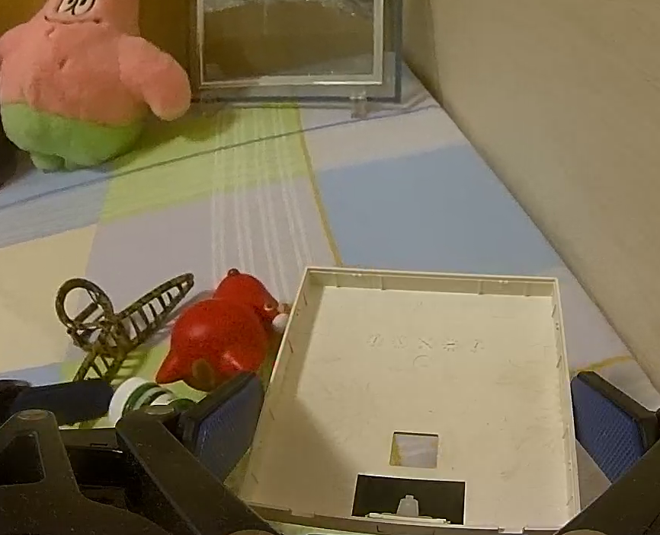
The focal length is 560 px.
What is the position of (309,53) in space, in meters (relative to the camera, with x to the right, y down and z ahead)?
(-0.022, -0.187, 0.477)

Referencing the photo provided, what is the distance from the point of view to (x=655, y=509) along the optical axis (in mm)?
58

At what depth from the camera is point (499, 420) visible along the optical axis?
0.136m

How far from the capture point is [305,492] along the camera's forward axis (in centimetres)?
12.8

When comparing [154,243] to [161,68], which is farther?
[161,68]

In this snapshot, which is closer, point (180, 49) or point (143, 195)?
point (143, 195)

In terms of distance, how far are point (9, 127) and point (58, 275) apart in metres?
0.193

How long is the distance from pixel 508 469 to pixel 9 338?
0.332m

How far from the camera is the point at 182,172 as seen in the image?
1.495 feet

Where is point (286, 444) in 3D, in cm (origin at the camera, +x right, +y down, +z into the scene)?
(-1.2, 4.4, 13.8)

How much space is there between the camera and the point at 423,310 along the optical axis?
6.51 inches

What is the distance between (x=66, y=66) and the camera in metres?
0.425

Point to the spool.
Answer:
(141,395)

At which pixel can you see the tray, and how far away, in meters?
(442, 326), 0.160 meters

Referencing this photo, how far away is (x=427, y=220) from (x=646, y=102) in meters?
0.174

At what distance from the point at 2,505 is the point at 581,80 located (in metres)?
0.265

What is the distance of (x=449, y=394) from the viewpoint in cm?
14.4

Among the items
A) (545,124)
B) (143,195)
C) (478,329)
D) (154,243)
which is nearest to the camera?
(478,329)

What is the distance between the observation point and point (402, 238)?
1.113ft
